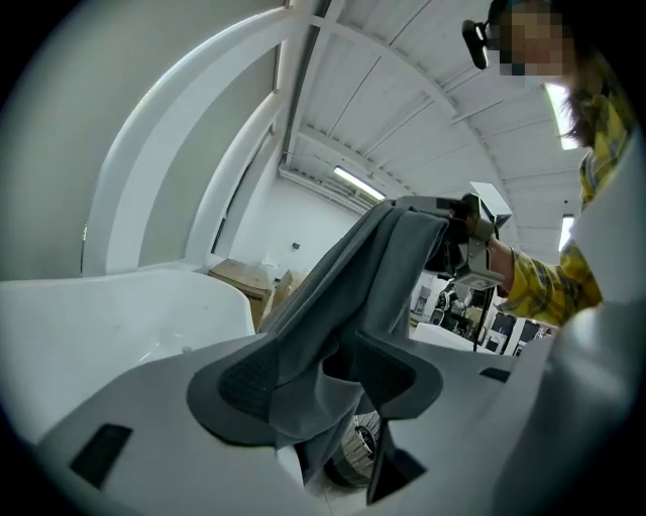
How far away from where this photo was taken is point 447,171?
169.3cm

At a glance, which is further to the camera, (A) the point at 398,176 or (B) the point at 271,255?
(B) the point at 271,255

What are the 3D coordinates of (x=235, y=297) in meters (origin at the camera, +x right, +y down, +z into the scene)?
(-0.463, 0.224, 0.802)

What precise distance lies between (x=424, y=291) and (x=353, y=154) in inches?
192.78

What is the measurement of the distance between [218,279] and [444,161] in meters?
2.987

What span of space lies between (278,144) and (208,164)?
1.556 m

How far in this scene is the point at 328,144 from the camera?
2101mm

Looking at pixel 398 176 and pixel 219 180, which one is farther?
pixel 398 176

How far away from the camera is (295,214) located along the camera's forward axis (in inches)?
139.26

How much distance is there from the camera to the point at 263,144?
1.952m

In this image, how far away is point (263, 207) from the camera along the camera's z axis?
3.295m

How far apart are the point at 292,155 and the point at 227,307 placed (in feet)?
9.796

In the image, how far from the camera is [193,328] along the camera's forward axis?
2.348ft

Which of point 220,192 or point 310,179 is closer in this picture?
point 220,192

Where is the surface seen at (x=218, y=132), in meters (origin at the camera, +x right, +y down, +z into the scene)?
(-0.745, -0.967, 0.836)

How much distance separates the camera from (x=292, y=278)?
143.6 centimetres

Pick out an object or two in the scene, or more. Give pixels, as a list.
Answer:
- cloth (374, 271)

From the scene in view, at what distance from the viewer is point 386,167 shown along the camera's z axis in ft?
7.582
